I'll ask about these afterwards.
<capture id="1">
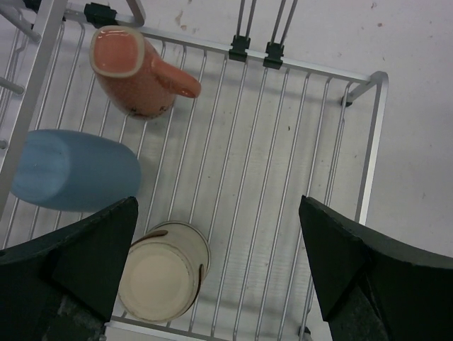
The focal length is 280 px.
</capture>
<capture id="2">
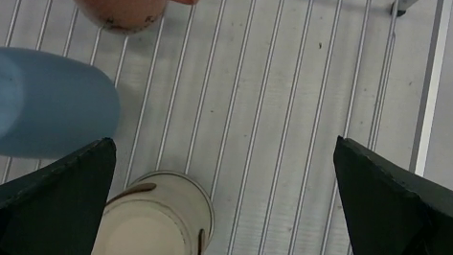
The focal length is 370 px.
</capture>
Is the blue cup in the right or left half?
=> left
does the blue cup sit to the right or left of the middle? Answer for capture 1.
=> left
